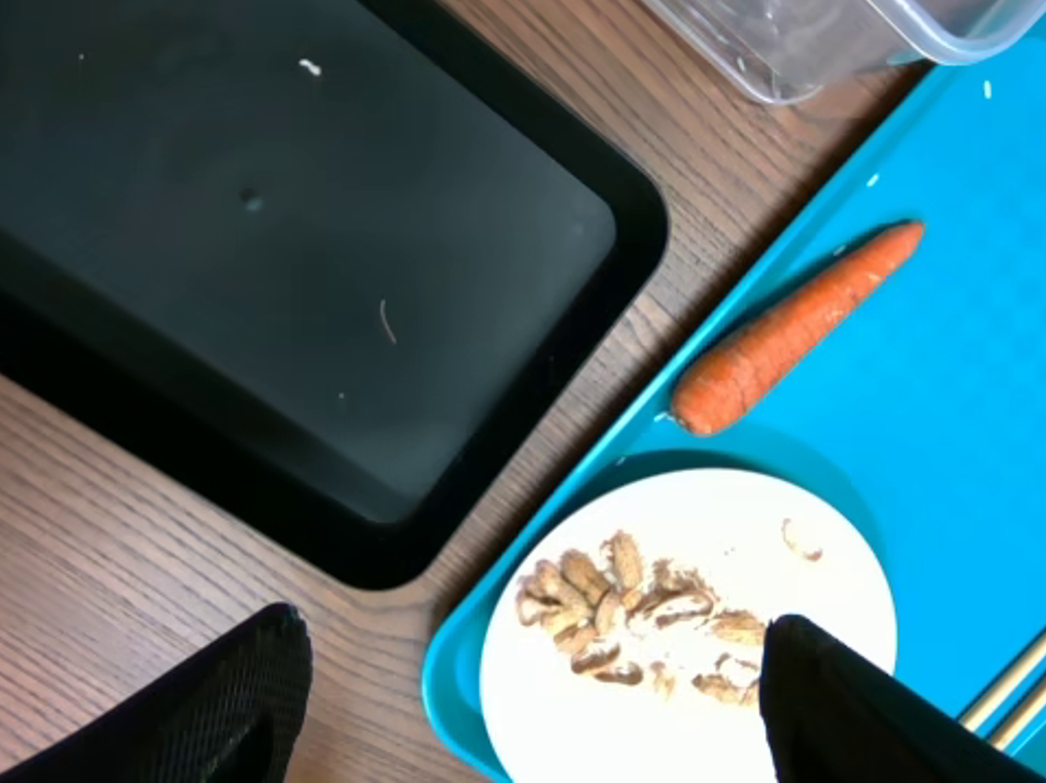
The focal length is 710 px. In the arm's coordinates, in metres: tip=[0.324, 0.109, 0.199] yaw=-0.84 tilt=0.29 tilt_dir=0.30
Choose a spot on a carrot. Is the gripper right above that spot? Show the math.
Carrot: at (738, 370)
Where the gripper would land: (474, 380)
Offset right in the image ≈ 0.102 m
Offset up in the image ≈ 0.008 m
Image right, in the arm's axes = (cos(yaw), sin(yaw)) = (cos(-0.84), sin(-0.84)) = (0.667, -0.745)
Image up, in the arm's axes = (-sin(yaw), cos(yaw)) = (0.745, 0.667)
Move = offset right × image right + offset up × image up = 0.102 × (0.667, -0.745) + 0.008 × (0.745, 0.667) = (0.074, -0.071) m
New position = tip + move = (0.324, 0.109) + (0.074, -0.071) = (0.398, 0.038) m
Distance to move = √(0.074² + (-0.071)²) = 0.103 m
Lined up (within 0.02 m)? 0.103 ≥ 0.02, so no
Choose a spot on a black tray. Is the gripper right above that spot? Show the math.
Black tray: at (246, 213)
Where the gripper would land: (474, 380)
Offset right in the image ≈ -0.087 m
Offset up in the image ≈ 0.067 m
Image right, in the arm's axes = (cos(yaw), sin(yaw)) = (cos(-0.84), sin(-0.84)) = (0.667, -0.745)
Image up, in the arm's axes = (-sin(yaw), cos(yaw)) = (0.745, 0.667)
Move = offset right × image right + offset up × image up = -0.087 × (0.667, -0.745) + 0.067 × (0.745, 0.667) = (-0.008, 0.110) m
New position = tip + move = (0.324, 0.109) + (-0.008, 0.110) = (0.316, 0.219) m
Distance to move = √((-0.008)² + 0.110²) = 0.110 m
Lined up (within 0.02 m)? 0.110 ≥ 0.02, so no
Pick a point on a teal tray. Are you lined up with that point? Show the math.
Teal tray: at (1005, 418)
Where the gripper would land: (474, 380)
Offset right in the image ≈ 0.245 m
Offset up in the image ≈ -0.021 m
Image right, in the arm's axes = (cos(yaw), sin(yaw)) = (cos(-0.84), sin(-0.84)) = (0.667, -0.745)
Image up, in the arm's axes = (-sin(yaw), cos(yaw)) = (0.745, 0.667)
Move = offset right × image right + offset up × image up = 0.245 × (0.667, -0.745) + (-0.021) × (0.745, 0.667) = (0.148, -0.197) m
New position = tip + move = (0.324, 0.109) + (0.148, -0.197) = (0.472, -0.088) m
Distance to move = √(0.148² + (-0.197)²) = 0.246 m
Lined up (within 0.02 m)? 0.246 ≥ 0.02, so no
